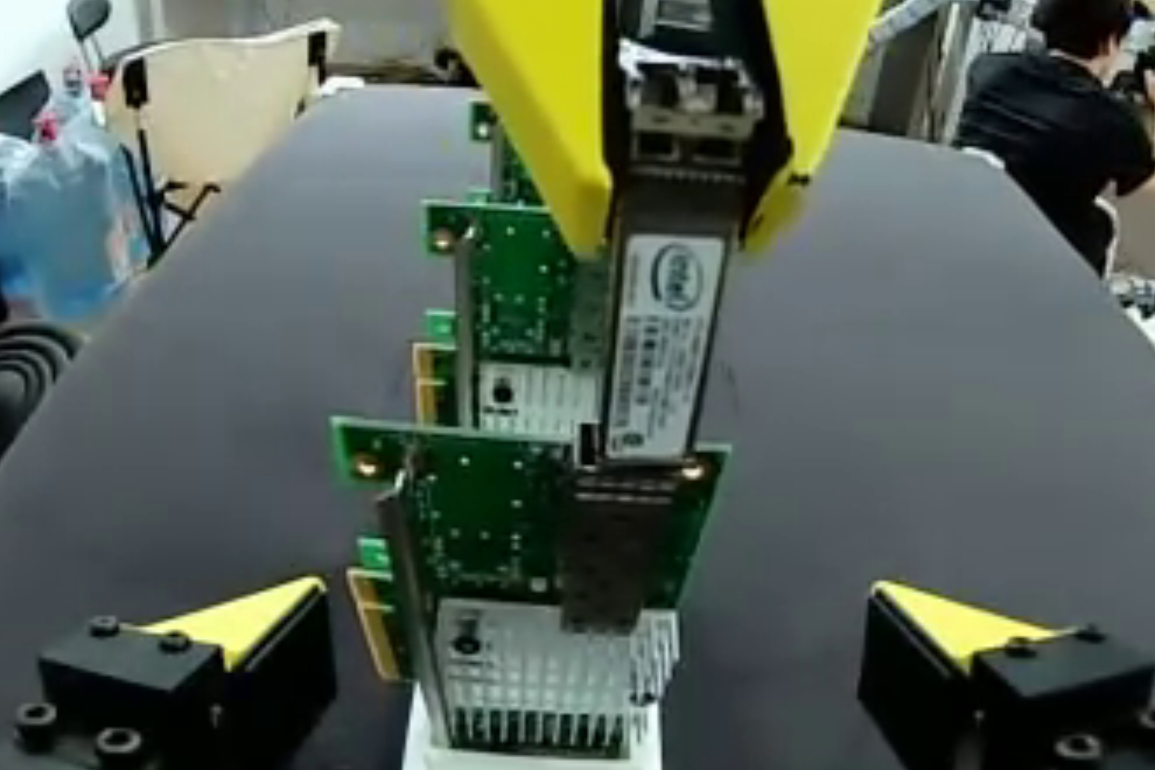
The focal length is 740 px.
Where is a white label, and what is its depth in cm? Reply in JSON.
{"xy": [673, 274], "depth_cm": 8.4}
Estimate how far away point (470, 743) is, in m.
0.170
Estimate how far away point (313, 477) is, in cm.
28.9
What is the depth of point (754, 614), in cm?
25.6
